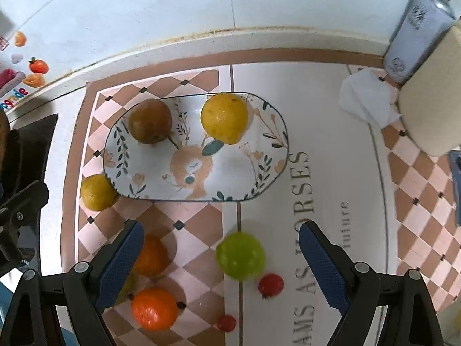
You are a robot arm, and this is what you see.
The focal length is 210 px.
If someone blew on the brown pear from the side facing the middle of the photo, which way would it drift in the image, left or right?
A. left B. right
=> A
Making a two-panel strip of the brown pear and the big yellow fruit at pixel (224,118) arranged as they are in the photo, which panel goes on the right, the brown pear or the big yellow fruit at pixel (224,118)?
A. the big yellow fruit B. the brown pear
=> A
Picture a shutter sliding up over the image from the bottom. Which gets covered first: the green fruit at pixel (240,256) or the big yellow fruit at pixel (224,118)?
A. the green fruit B. the big yellow fruit
=> A
